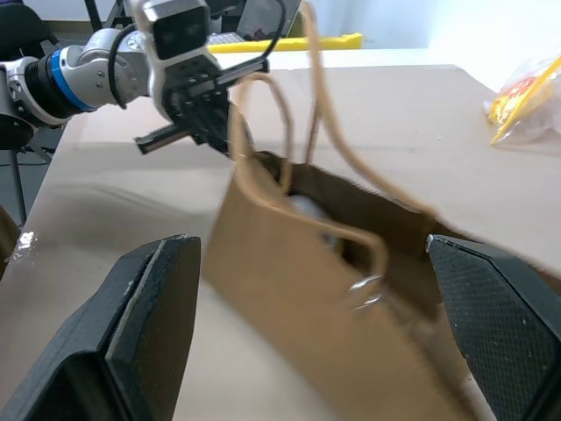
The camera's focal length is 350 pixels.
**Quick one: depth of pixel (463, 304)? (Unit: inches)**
Somewhere near 3.3 in.

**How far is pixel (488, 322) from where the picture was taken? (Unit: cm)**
About 7.3 cm.

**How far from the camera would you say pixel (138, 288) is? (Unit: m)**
The camera is 0.066 m from pixel (138, 288).

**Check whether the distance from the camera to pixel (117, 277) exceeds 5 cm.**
yes

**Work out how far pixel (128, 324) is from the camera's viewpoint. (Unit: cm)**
It's about 5.9 cm away.

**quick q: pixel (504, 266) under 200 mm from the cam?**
yes

